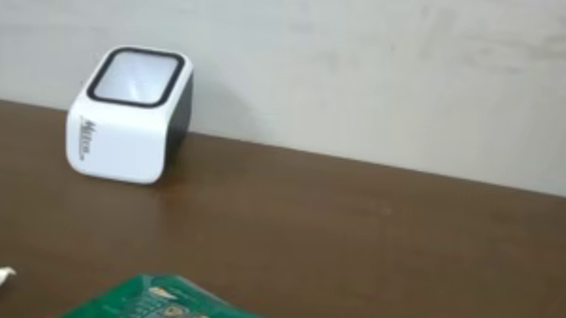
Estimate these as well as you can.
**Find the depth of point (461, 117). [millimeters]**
approximately 602 millimeters

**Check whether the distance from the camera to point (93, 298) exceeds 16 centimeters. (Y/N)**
Y

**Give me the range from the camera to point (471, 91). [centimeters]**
approximately 59.0 centimeters

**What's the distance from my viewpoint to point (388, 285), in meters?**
approximately 0.444 meters

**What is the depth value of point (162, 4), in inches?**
approximately 24.5 inches

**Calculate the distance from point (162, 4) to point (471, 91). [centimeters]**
approximately 31.4 centimeters

